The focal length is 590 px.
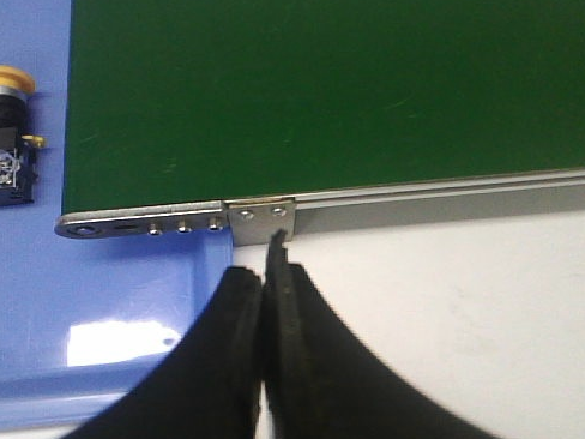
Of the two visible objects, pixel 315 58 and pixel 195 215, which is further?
pixel 315 58

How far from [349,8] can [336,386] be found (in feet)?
0.887

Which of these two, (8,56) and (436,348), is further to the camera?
(8,56)

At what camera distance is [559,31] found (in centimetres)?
30.5

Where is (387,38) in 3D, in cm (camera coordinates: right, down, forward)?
(5.0, -9.4, 30.4)

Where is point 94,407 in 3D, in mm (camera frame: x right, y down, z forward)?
(-94, 89, 286)

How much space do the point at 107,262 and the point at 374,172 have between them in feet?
0.516

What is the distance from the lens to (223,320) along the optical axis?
9.6 cm

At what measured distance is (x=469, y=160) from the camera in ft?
0.932

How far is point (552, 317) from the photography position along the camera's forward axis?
329 mm

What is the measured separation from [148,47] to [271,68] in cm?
6.6

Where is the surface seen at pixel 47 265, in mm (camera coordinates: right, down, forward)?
(-137, 26, 327)

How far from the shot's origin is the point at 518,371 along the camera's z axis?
0.321 m

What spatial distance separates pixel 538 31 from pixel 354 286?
0.165 m

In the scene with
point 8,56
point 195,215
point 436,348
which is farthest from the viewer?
point 8,56

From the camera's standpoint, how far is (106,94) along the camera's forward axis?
290 mm

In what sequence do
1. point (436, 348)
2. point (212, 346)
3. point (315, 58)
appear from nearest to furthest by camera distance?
point (212, 346)
point (315, 58)
point (436, 348)

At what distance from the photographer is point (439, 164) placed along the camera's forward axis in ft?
0.928

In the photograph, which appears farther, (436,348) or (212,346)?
(436,348)

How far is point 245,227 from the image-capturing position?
0.303 meters

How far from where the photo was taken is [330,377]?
0.077 metres

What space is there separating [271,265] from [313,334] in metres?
0.029

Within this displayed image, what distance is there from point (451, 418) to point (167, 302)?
0.877 ft
